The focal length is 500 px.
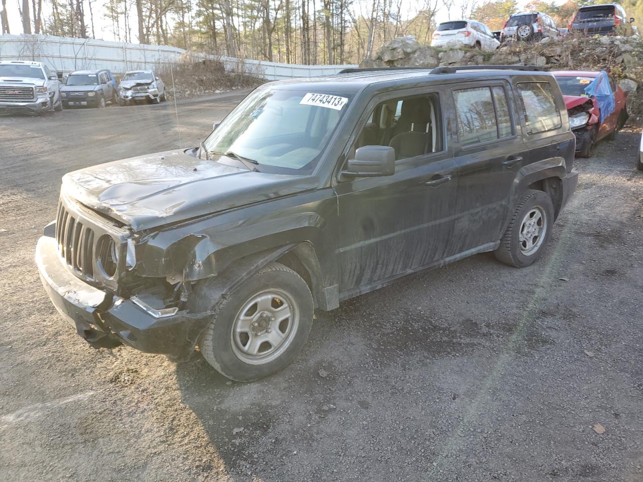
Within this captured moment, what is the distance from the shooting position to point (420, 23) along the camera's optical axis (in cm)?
6338

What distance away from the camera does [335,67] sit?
3578 cm

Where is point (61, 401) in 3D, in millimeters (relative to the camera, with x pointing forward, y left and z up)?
(3135, 1631, -1005)

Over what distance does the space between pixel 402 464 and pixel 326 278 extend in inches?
53.2

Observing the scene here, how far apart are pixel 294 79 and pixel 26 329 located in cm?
306

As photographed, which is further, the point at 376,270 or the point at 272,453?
the point at 376,270

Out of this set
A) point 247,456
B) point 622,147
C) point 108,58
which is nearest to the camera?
point 247,456

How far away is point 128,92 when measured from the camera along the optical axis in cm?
2234

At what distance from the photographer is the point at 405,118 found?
4367 mm

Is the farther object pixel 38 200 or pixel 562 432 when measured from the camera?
pixel 38 200

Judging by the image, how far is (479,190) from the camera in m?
4.45

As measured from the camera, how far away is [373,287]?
3961 mm

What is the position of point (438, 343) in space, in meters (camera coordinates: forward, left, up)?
(3.90, -0.91, -0.80)

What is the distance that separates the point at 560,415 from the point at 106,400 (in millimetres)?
2827

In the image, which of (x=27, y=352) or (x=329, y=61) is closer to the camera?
(x=27, y=352)

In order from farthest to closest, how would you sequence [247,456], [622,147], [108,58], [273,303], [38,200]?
[108,58]
[622,147]
[38,200]
[273,303]
[247,456]

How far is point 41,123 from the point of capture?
16.1m

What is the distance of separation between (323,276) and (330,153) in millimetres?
870

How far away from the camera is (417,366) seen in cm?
359

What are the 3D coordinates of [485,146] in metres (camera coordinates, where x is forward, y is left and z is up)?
(4.44, -1.46, 0.84)

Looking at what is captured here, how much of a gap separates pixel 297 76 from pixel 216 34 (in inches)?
705

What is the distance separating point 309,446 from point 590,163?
32.9 ft

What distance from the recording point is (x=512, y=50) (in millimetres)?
19797
